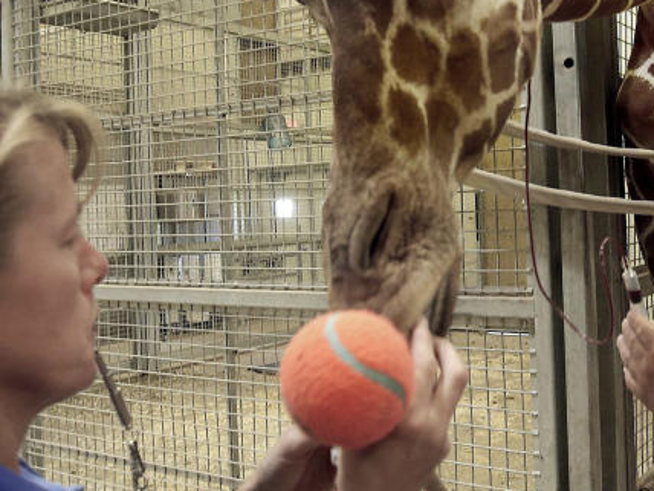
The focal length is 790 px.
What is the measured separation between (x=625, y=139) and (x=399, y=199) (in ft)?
3.72

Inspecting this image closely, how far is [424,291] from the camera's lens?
1.09 m

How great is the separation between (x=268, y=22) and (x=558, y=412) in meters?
2.40

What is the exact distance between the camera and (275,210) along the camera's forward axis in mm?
3128

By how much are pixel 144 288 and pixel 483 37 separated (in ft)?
5.82

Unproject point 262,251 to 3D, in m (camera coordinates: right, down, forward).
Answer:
(-0.20, 0.01, 2.50)

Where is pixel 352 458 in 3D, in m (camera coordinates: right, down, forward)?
(0.03, 0.20, 0.76)

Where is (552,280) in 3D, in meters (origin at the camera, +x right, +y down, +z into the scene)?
(0.56, 0.08, 1.93)

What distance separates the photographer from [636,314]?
1.12 m

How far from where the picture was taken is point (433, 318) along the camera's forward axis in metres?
1.15

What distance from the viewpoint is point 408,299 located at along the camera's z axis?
107cm

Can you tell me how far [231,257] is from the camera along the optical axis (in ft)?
10.3

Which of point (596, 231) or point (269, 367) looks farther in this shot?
point (269, 367)

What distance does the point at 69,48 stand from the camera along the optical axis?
3525 millimetres

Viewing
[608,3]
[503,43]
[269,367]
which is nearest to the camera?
[503,43]

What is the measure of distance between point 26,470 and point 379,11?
0.81m

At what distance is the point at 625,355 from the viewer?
1166mm

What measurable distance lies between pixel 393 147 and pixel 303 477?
50cm

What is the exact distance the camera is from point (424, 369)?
80cm

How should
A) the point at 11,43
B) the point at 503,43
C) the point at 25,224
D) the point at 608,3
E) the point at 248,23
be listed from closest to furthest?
the point at 25,224
the point at 503,43
the point at 608,3
the point at 11,43
the point at 248,23

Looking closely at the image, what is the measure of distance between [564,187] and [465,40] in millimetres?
775

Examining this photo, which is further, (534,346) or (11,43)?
(11,43)

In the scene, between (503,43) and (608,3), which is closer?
(503,43)
